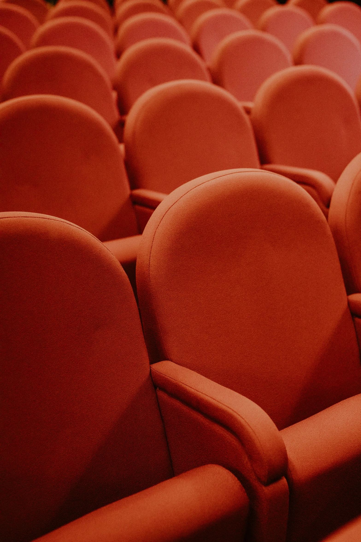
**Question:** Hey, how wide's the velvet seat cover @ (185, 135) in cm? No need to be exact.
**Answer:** 48

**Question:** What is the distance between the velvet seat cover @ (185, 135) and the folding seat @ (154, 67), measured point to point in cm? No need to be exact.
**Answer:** 98

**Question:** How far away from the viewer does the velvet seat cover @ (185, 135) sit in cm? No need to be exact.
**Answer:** 307

